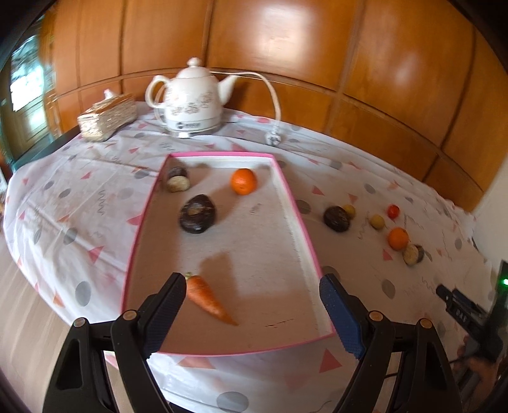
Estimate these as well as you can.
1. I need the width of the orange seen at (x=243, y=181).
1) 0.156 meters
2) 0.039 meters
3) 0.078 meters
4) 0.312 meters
2
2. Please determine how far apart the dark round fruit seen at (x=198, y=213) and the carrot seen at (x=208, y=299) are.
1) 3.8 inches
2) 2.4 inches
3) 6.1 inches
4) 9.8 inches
1
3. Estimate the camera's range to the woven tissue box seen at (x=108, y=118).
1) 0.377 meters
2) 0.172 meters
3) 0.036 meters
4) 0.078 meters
1
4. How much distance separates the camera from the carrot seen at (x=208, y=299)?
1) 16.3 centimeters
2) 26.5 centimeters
1
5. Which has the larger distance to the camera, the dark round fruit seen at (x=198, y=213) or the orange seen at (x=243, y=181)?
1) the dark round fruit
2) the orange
2
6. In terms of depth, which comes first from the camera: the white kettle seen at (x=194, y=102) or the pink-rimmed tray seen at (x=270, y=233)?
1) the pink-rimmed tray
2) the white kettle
1
